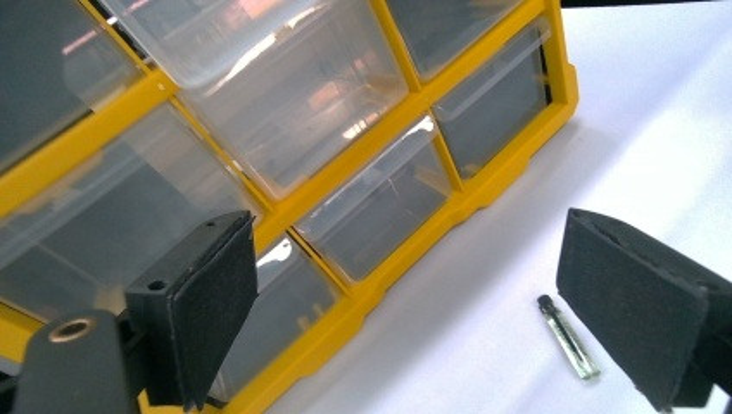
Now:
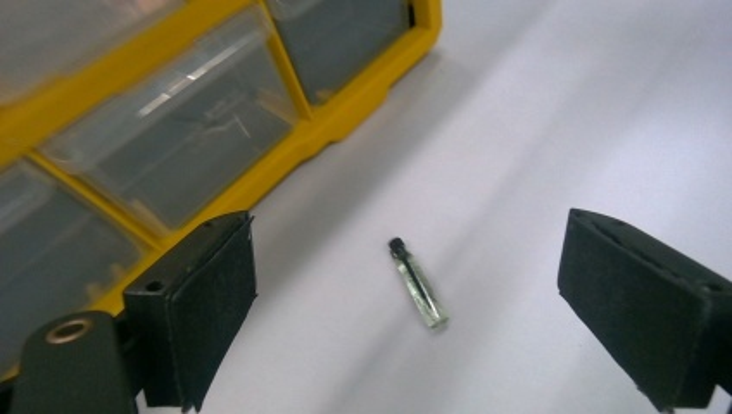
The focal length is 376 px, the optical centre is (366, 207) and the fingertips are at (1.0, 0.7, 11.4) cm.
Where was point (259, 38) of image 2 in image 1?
[428, 139]
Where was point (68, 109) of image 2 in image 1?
[312, 200]
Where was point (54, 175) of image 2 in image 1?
[299, 243]
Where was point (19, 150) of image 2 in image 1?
[285, 228]
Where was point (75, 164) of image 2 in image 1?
[311, 236]
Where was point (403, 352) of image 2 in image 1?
[556, 399]
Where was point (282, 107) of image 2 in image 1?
[439, 183]
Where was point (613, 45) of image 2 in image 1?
out of view
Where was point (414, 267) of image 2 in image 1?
[564, 322]
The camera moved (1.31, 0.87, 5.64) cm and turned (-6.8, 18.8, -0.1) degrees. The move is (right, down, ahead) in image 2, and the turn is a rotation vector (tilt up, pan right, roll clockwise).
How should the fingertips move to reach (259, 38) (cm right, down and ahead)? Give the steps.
Match in image 1: (428, 139)
Lens distortion: small
With the camera's turn undone = (428, 139) rotated by (6.8, -18.8, 0.1) degrees = (304, 91)
Shift in y = 91 - 38 = 53 px
Pixels from centre = 91 - 207 = -116 px
Depth = (focal length · move down - pixels from centre · move ahead) / shift = (376 · 0.87 - (-116) · 5.64) / 53 = (327.12 - (-654.24)) / 53 = 981.36 / 53 = 18.5 cm
Right of the camera = (x - centre x) · depth / focal length = (259 - 366) · 18.5 / 376 = -5.3 cm
Down from the camera = (y - centre y) · depth / focal length = (38 - 207) · 18.5 / 376 = -8.3 cm
From the fingertips = (right, down, depth) - fingertips = (-5.3, -8.3, 18.5) - (1.0, 0.7, 11.4) = (-6.3, -9.0, 7.1) cm
Between the fingers? no
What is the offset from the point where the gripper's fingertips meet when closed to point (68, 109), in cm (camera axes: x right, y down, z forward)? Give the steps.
Match in image 1: (312, 200)
Lens distortion: small
With the camera's turn undone = (312, 200) rotated by (6.8, -18.8, 0.1) degrees = (173, 151)
Shift in x = 173 - 68 = 105 px
Pixels from centre = 173 - 366 = -193 px
Depth = (focal length · move right - pixels from centre · move ahead) / shift = (376 · 1.31 - (-193) · 5.64) / 105 = (492.56 - (-1088.52)) / 105 = 1581.08 / 105 = 15.1 cm
Right of the camera ≈ -12.2 cm
Down from the camera ≈ -4.0 cm
From the fingertips = (right, down, depth) - fingertips = (-12.2, -4.0, 15.1) - (1.0, 0.7, 11.4) = (-13.2, -4.7, 3.7) cm
Between the fingers? no
